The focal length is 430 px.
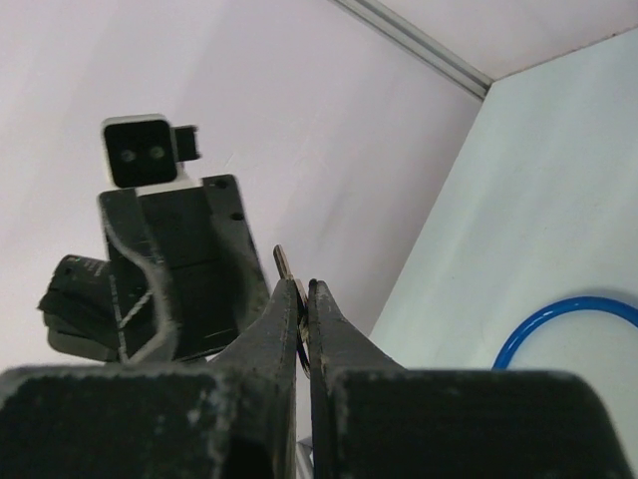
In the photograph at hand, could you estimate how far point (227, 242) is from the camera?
227 millimetres

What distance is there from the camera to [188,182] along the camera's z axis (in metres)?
0.285

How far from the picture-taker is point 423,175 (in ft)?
2.583

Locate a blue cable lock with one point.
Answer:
[613,364]

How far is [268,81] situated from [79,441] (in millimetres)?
722

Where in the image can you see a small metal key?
(282, 261)

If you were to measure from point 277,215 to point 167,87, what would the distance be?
0.263 metres

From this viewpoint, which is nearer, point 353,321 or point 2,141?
point 2,141

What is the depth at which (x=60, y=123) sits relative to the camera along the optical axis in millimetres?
620

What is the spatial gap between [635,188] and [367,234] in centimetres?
42.6

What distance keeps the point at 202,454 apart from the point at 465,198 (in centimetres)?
66.2

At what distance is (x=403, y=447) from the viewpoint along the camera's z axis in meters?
0.031

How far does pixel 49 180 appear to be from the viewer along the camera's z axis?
2.052ft

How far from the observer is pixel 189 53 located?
65.8 cm

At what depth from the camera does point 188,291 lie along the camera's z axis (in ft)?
0.769

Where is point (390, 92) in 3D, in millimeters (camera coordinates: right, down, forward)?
(124, -257, 753)

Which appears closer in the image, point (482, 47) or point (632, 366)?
point (632, 366)

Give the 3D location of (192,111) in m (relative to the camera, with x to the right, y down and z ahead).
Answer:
(-0.199, -0.202, 0.670)

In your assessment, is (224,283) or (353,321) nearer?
(224,283)
